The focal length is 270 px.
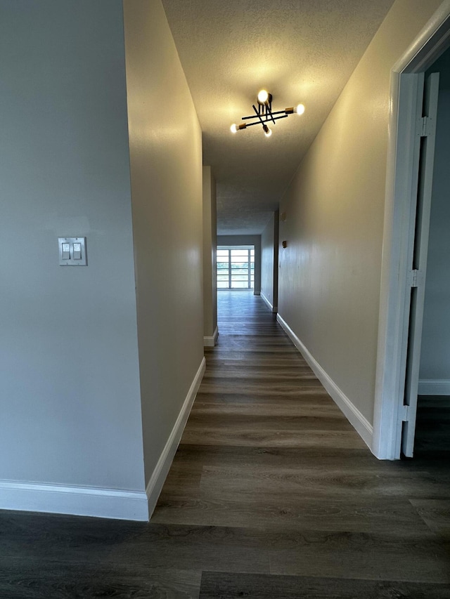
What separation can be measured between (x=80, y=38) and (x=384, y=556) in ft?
7.81

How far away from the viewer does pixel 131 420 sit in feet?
3.96

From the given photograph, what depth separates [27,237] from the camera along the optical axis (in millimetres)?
1157

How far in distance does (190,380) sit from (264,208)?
17.5ft

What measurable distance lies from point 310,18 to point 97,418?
8.11ft

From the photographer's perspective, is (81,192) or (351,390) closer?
(81,192)

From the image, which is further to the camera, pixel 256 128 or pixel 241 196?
pixel 241 196

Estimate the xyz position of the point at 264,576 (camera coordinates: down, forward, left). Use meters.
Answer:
(1.06, 1.03, -0.15)

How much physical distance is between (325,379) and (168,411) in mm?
1689

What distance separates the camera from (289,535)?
1187mm

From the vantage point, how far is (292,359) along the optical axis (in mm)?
3570

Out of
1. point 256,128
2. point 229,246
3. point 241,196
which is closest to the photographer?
point 256,128

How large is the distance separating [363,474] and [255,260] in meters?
10.1

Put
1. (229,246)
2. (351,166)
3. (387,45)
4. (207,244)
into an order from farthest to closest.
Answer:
(229,246) → (207,244) → (351,166) → (387,45)

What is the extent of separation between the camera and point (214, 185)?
14.7 feet

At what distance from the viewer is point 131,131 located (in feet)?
3.54

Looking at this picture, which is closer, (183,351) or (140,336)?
(140,336)

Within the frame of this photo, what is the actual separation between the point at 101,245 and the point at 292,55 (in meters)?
1.91

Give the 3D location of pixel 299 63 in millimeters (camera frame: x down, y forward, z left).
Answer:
(-1700, 1939, -539)

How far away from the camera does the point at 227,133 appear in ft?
9.66

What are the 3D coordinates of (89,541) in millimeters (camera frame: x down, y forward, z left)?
(1048, 1164, 585)

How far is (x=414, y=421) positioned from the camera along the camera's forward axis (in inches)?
64.5

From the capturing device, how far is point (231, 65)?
1.96 m
